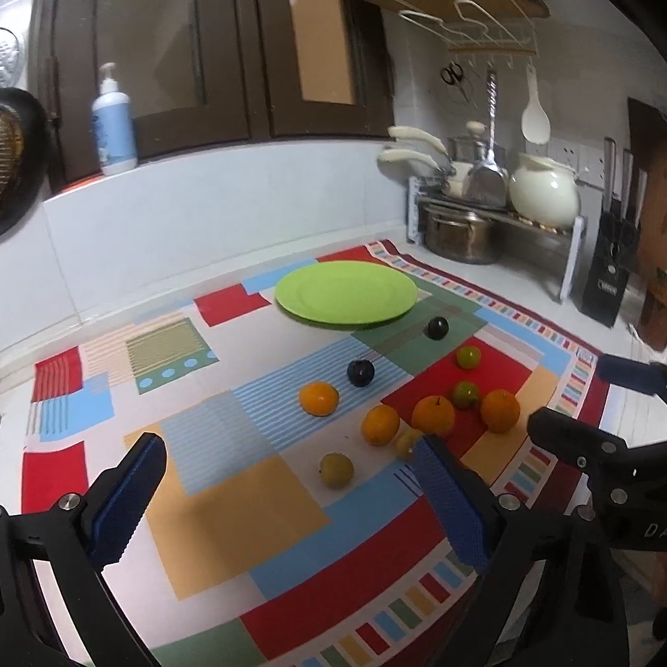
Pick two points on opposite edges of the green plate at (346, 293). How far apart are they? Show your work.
Real size: about 22.0 cm
Edges: (273, 293), (418, 293)
Size in pixels = 418 - 273 = 145 px
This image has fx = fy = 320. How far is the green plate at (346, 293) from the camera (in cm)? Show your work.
Depth = focal length * real size / size in pixels = 320 * 22.0 / 145 = 48.6 cm
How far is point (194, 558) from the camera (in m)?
0.182
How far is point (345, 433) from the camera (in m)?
0.271
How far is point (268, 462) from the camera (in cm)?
25.3
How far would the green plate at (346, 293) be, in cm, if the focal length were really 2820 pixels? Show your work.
Depth = focal length * real size / size in pixels = 2820 * 22.0 / 145 = 427.9 cm
